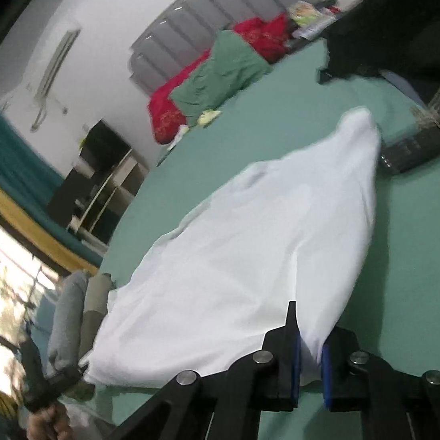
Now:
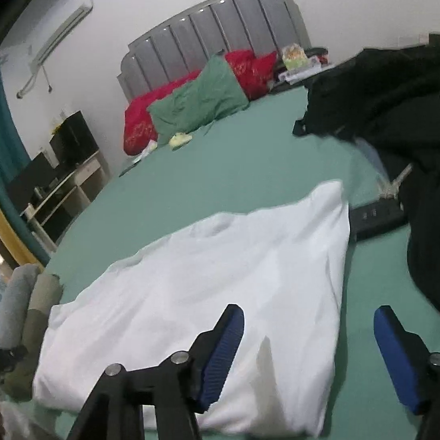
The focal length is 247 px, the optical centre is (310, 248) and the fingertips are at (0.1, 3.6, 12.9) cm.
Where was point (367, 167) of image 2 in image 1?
[399, 97]
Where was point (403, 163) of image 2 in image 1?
[435, 86]
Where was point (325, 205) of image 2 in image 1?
[354, 132]
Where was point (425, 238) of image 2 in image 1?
out of view
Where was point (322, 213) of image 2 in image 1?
[352, 140]
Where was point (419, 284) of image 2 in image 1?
out of view
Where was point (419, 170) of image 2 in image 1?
out of view
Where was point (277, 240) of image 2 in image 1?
[311, 175]
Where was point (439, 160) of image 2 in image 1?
out of view
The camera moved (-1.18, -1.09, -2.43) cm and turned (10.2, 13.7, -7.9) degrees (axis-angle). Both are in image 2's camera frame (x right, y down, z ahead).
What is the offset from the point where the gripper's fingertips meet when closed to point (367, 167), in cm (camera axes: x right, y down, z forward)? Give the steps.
Match in image 1: (399, 97)
Lens distortion: too large to triangulate
Depth ≈ 32.1 cm
Right of the camera ≈ 7.9 cm
Down from the camera ≈ -11.2 cm
Offset = (right, down, depth) - fingertips = (7.9, -11.2, 32.1) - (0.1, 3.6, 12.9) = (7.8, -14.8, 19.2) cm
Between the fingers? no
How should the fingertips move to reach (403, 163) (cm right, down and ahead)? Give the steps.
Match in image 1: (435, 86)
Lens distortion: too large to triangulate
Depth ≈ 26.0 cm
Right of the camera ≈ 10.8 cm
Down from the camera ≈ -9.9 cm
Offset = (right, down, depth) - fingertips = (10.8, -9.9, 26.0) - (0.1, 3.6, 12.9) = (10.7, -13.5, 13.1) cm
Between the fingers? no
